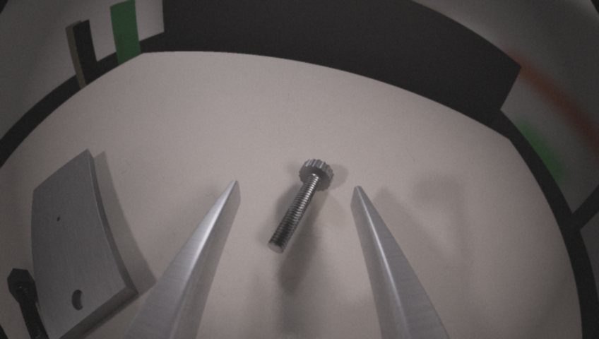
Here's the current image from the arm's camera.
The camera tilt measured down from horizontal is 46°.
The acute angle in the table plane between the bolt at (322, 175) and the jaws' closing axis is 67°.
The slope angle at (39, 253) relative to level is 0°.
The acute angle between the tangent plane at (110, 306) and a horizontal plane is 90°.
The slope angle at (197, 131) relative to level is 0°.
